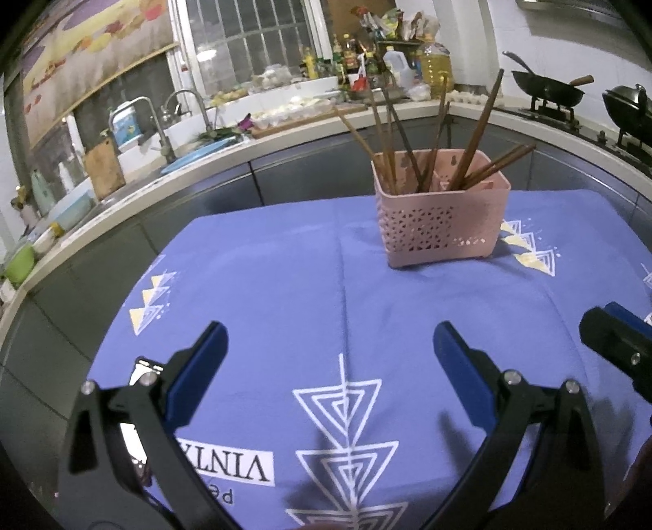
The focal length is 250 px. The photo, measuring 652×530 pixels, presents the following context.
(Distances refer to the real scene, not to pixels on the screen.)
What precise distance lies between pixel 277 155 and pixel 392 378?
2.088ft

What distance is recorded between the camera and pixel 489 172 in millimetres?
204

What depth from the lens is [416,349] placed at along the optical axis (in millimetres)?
226

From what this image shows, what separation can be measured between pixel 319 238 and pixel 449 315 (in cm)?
22.5

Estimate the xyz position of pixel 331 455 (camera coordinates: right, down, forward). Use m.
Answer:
(0.001, 0.165, 0.164)

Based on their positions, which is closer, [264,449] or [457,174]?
[264,449]

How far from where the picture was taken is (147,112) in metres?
0.795

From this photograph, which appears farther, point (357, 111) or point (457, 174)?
point (357, 111)

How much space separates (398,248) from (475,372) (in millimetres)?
228

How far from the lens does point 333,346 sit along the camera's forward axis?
0.246 meters

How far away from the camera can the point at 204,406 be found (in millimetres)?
207

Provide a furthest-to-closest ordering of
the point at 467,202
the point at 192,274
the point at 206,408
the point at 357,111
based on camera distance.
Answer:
the point at 357,111 > the point at 192,274 > the point at 467,202 > the point at 206,408

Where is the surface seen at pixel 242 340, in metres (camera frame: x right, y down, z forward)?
(-0.100, 0.094, 0.267)

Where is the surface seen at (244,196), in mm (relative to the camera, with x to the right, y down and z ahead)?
(-246, -180, 684)

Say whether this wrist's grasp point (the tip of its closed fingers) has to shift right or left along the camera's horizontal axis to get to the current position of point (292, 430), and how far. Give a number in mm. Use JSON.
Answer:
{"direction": "left", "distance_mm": 33}

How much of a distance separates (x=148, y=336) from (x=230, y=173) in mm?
496

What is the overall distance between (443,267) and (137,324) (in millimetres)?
463

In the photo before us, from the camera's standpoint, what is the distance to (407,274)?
301 mm

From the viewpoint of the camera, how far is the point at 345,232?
15.28 inches

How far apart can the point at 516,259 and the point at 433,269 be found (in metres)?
0.130

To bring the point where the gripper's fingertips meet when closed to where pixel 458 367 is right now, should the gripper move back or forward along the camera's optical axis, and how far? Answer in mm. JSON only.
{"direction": "back", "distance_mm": 49}

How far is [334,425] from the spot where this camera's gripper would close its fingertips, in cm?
12.4

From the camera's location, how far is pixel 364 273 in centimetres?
31.5

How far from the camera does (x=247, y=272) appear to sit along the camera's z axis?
0.356 meters

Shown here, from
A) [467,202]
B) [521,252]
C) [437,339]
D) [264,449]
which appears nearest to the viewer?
[437,339]

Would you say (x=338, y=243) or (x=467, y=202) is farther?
(x=338, y=243)

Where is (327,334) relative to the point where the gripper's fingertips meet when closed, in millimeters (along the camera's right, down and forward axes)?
(-2, 45, 127)
